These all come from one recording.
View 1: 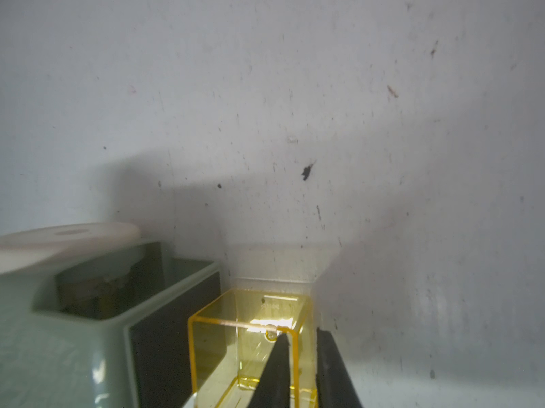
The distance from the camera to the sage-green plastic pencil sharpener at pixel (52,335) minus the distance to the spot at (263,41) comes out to -24 mm.
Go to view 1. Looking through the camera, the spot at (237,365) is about 119 mm away.
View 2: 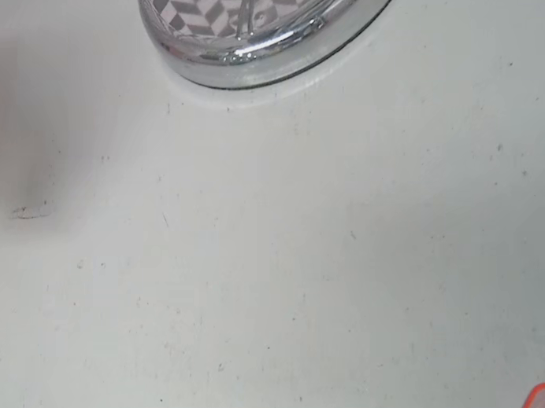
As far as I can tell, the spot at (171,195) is 256 mm from the camera.
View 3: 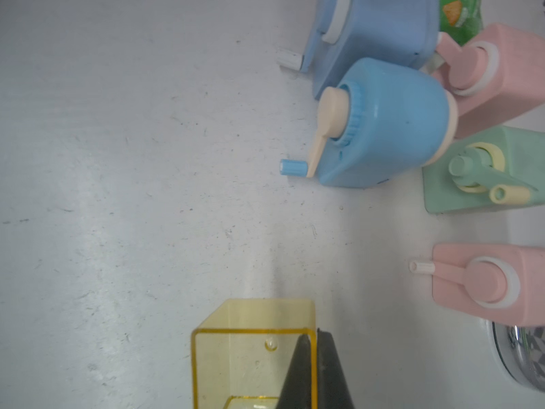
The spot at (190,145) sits 181 mm from the camera.
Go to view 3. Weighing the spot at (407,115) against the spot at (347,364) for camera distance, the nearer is the spot at (407,115).
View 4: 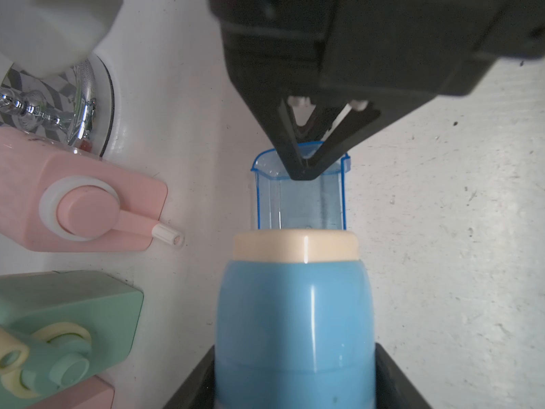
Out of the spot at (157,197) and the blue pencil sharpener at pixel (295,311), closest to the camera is the blue pencil sharpener at pixel (295,311).
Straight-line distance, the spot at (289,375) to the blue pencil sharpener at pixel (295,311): 16 mm.
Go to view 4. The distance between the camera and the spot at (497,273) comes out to 117 mm.
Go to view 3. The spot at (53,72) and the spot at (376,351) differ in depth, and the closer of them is the spot at (53,72).
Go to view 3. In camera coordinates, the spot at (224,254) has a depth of 177 mm.
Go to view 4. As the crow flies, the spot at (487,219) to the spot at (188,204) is 196 mm.
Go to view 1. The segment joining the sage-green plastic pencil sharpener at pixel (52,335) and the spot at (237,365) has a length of 80 mm.
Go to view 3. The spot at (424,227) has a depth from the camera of 228 mm.
